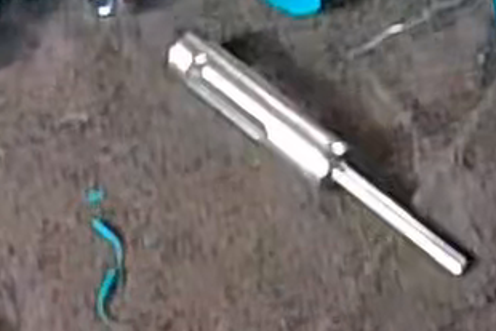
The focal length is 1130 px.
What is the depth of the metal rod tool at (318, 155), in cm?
39.8
